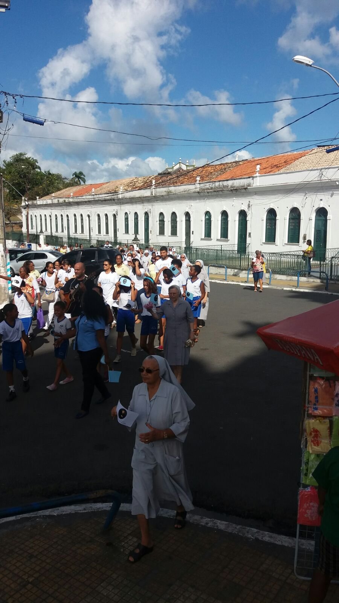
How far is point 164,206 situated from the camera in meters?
42.4

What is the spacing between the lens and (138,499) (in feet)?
12.0

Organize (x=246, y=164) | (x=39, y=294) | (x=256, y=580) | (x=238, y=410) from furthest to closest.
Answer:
(x=246, y=164), (x=39, y=294), (x=238, y=410), (x=256, y=580)

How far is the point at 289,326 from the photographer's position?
11.2 ft

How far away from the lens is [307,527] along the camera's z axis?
379cm

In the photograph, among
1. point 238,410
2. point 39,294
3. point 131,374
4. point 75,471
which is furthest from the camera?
point 39,294

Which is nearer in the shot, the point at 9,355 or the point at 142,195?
the point at 9,355

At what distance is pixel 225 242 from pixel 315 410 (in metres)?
33.8

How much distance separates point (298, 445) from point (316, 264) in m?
19.8

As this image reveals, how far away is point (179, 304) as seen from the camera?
23.6 ft

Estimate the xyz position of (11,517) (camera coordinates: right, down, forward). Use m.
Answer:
(-1.44, 1.98, 4.38)

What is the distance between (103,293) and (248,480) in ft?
21.3

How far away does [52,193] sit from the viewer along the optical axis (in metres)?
73.9

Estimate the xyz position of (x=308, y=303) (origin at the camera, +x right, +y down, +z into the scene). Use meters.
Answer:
(4.61, 0.07, 15.80)

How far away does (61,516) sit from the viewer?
4359 millimetres

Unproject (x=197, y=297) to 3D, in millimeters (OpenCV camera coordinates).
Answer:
(593, -85, 10234)

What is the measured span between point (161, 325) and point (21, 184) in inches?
2561

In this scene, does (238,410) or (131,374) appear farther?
(131,374)

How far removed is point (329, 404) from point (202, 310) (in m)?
7.43

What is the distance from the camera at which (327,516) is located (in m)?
2.89

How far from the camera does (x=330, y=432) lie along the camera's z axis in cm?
348

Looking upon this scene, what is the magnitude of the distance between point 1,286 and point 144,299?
8.14m
